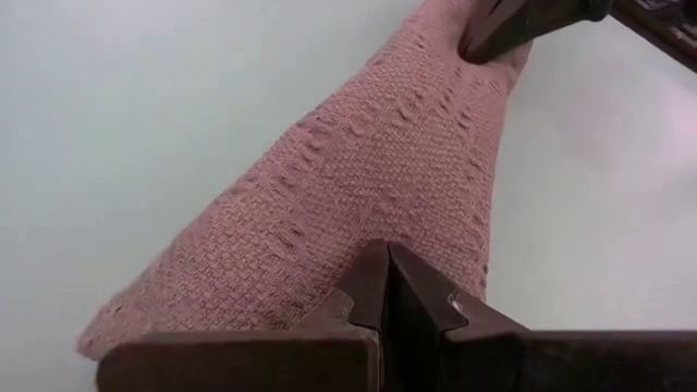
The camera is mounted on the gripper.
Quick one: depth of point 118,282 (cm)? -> 11.2 cm
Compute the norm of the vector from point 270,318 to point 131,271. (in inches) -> 2.3 in
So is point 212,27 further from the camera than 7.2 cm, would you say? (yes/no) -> yes
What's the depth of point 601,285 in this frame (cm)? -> 17.7 cm
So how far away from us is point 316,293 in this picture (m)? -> 0.095 m
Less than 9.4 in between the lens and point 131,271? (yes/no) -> yes
